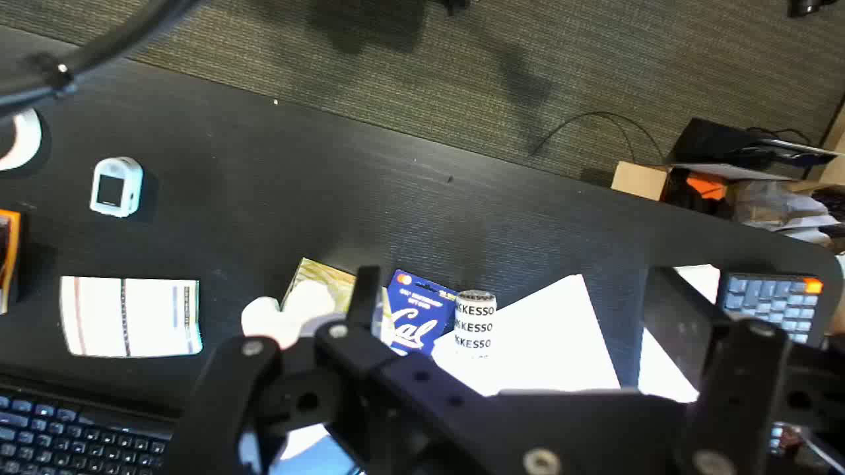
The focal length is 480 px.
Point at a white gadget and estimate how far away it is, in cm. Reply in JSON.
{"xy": [119, 172], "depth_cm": 50.7}
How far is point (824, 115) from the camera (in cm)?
143.9
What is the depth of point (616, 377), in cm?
70.8
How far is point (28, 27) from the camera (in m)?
1.110
